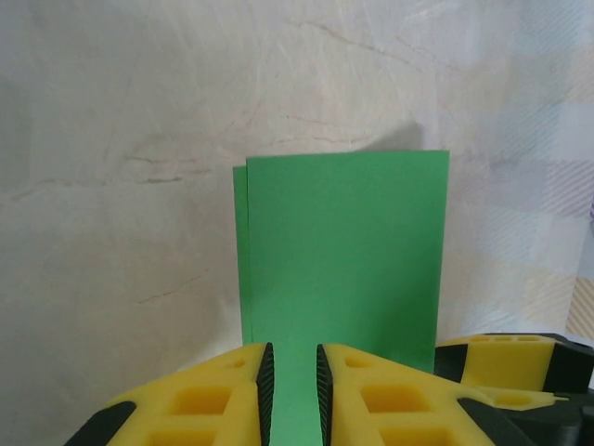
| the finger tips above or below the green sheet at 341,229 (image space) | below |
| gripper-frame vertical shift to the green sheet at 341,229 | 17 mm up |
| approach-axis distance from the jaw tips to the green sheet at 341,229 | 42 mm |
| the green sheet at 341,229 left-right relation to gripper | right |
